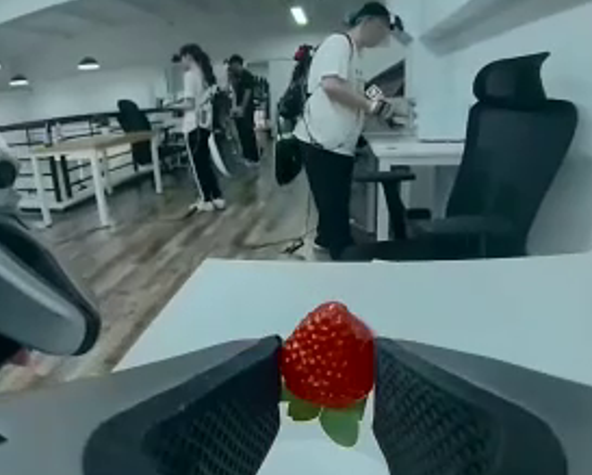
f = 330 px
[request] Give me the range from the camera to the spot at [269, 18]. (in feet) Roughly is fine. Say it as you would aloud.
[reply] Twelve feet
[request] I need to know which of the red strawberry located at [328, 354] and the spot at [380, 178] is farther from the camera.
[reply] The spot at [380, 178]
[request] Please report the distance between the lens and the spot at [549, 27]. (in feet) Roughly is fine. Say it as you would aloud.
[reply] Three feet
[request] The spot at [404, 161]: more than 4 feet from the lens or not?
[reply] Yes
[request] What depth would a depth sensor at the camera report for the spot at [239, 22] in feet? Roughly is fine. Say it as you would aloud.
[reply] Twelve feet
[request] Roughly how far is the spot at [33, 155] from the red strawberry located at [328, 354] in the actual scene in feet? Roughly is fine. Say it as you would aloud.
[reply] Eleven feet
